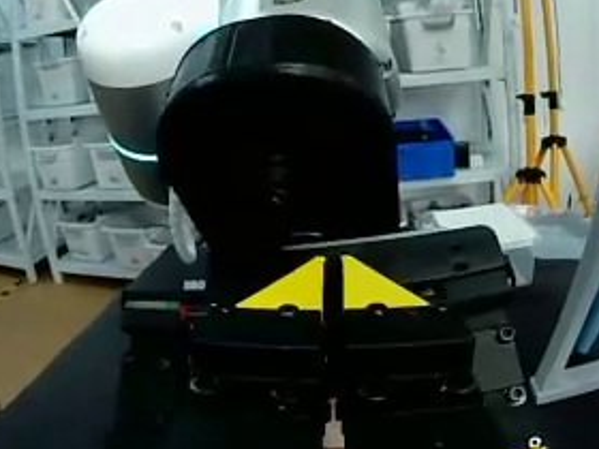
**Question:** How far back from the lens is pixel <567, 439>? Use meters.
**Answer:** Around 0.271 meters.

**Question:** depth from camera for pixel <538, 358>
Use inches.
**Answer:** 14.6 inches.

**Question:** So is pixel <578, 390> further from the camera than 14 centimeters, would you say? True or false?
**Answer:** true

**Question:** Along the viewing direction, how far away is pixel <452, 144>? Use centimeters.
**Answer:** I'd estimate 166.9 centimeters.

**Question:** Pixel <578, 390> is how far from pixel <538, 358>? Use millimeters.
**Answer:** Approximately 65 millimeters.

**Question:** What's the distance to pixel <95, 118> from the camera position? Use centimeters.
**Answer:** Looks like 240.9 centimeters.

